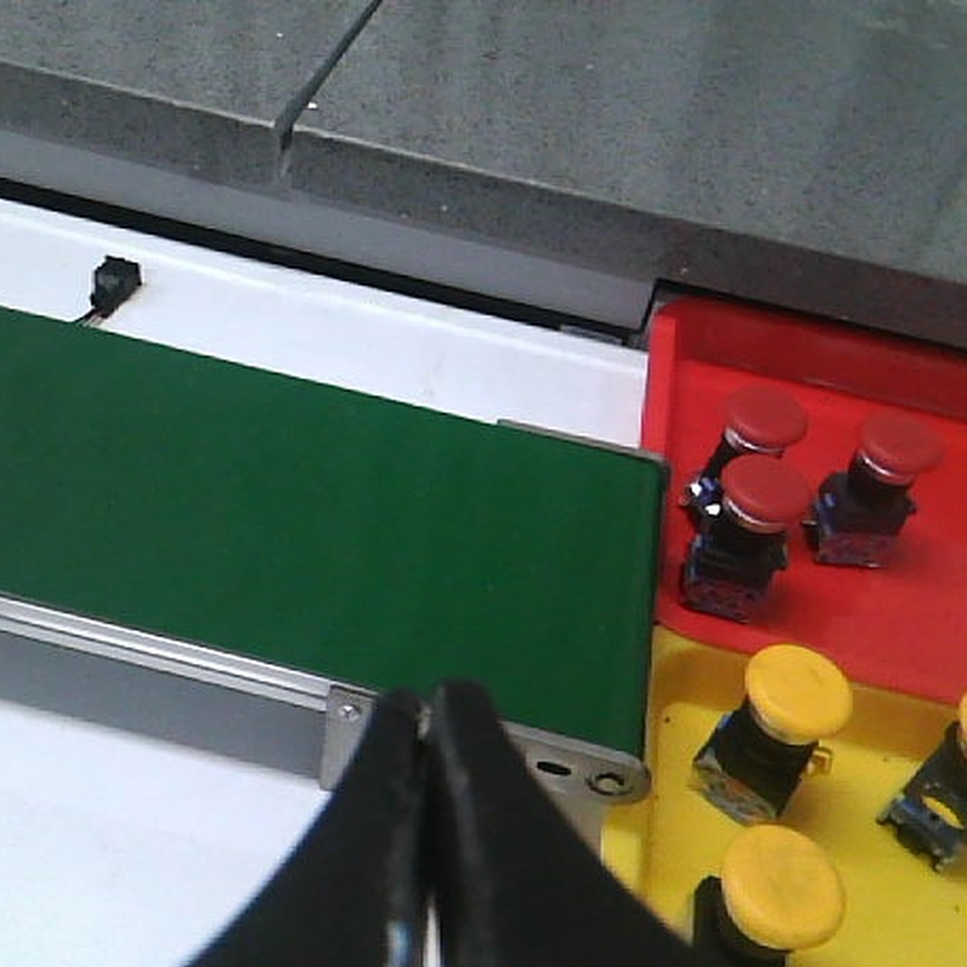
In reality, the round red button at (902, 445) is 34 millimetres wide.
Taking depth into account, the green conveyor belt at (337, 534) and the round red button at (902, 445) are 258 millimetres apart.
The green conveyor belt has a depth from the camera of 406 millimetres.
